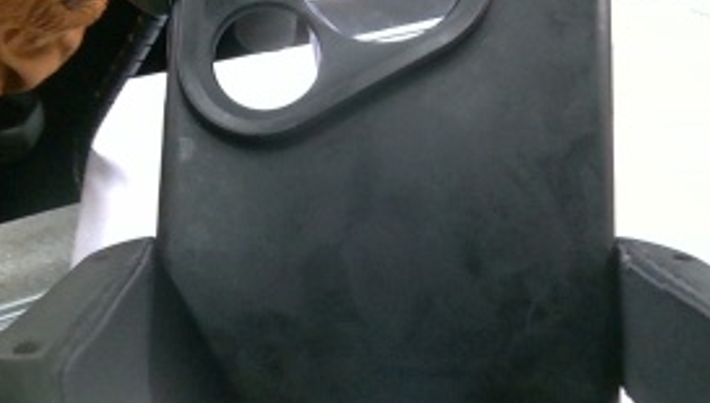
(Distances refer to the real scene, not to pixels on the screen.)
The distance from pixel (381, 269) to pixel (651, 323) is 1.5 in.
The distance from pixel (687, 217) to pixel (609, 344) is 7.8 in.
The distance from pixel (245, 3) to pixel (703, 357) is 3.4 in.
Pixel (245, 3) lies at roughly 3.9 in from the camera.
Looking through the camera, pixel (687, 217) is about 9.9 in away.
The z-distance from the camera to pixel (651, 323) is 3.2 in.
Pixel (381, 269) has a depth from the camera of 3.3 in.
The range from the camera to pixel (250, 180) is 3.4 in.
